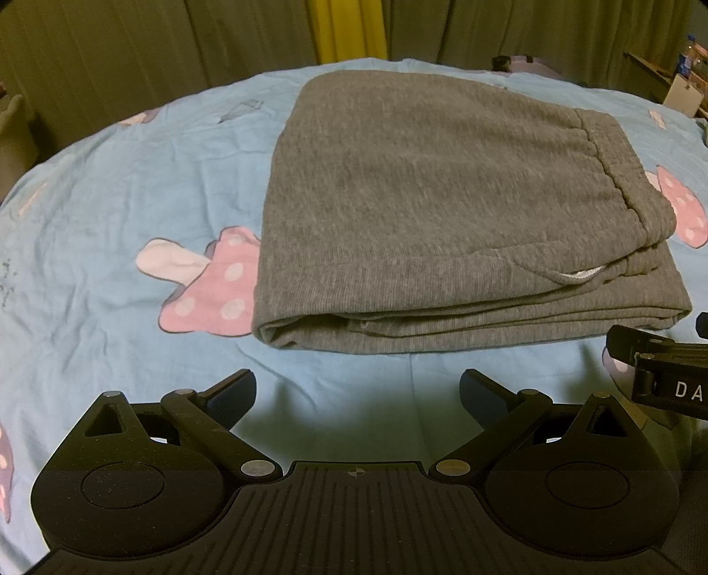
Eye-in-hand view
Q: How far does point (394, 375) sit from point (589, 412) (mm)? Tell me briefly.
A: Close to 139 mm.
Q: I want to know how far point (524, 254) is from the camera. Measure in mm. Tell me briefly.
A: Point (524, 254) sits about 173 mm away.
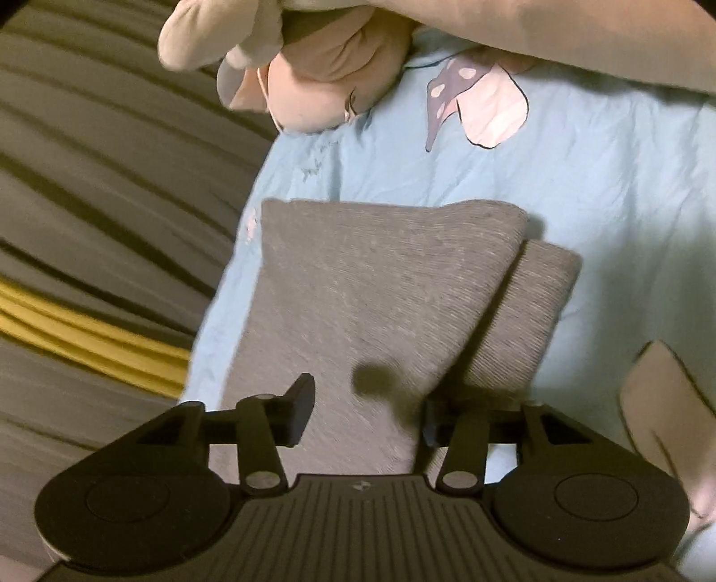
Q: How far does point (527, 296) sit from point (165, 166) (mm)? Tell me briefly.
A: Close to 1277 mm.
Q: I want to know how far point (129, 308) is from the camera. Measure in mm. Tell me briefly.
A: Point (129, 308) sits about 1045 mm away.
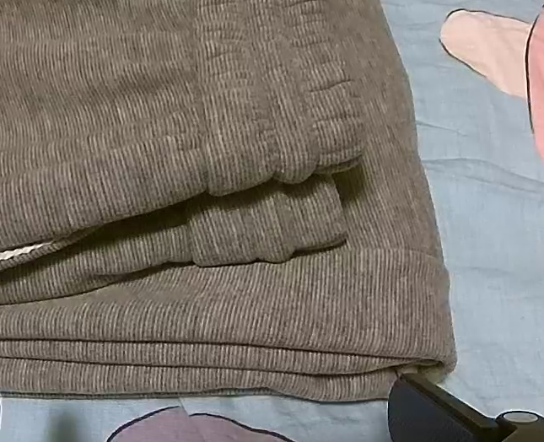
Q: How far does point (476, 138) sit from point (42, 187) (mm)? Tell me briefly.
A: Close to 202 mm.
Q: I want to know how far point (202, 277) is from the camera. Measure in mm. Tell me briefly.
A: Point (202, 277) sits about 203 mm away.
